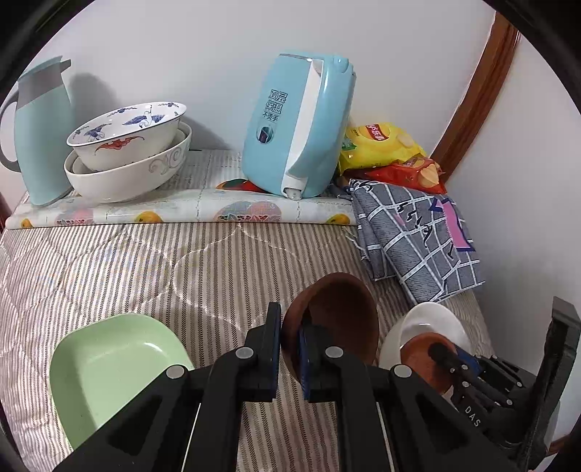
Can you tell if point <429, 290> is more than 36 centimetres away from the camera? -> no
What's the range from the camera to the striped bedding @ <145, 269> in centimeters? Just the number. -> 20.7
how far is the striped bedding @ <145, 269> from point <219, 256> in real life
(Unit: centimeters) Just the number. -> 8.6
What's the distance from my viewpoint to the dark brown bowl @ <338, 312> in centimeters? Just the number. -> 13.8
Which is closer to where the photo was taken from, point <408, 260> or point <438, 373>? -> point <438, 373>
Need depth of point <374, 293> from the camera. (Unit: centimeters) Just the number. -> 26.4
